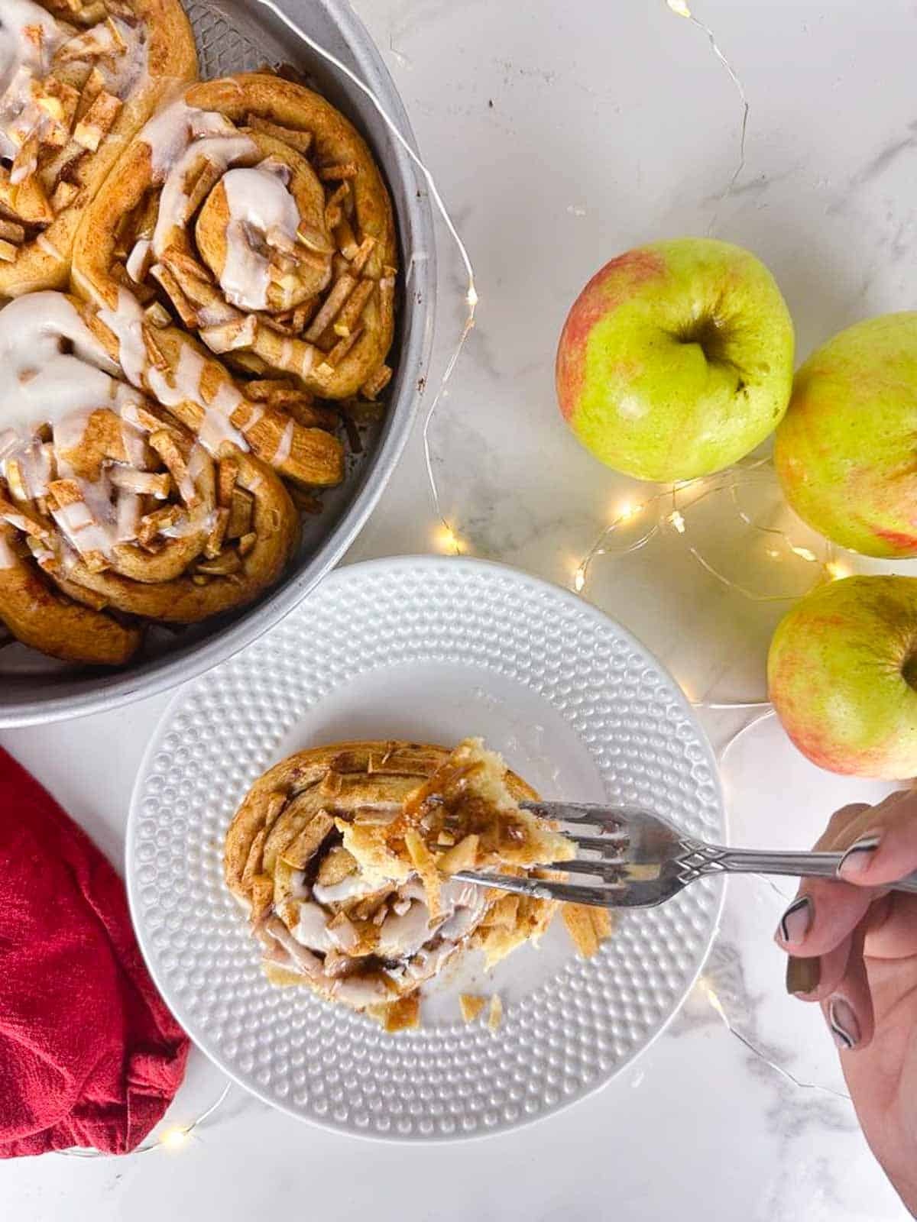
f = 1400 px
(1) Could you tell me whether the green apple at 676,360 would fit into a gap 0.11 m wide?
Solution: yes
(2) Quick one: is the cinnamon roll on plate at 387,868 under 0.05 m wide?
Solution: no
(3) How do the cinnamon roll in pan at 252,236 and the white dotted plate at 431,694 compare, which is closer to the camera?
Solution: the cinnamon roll in pan
(4) Do you know how wide the white dotted plate at 431,694 is?
Solution: approx. 0.211 m
(5) need width of the cinnamon roll in pan at 252,236
Solution: approx. 0.102 m
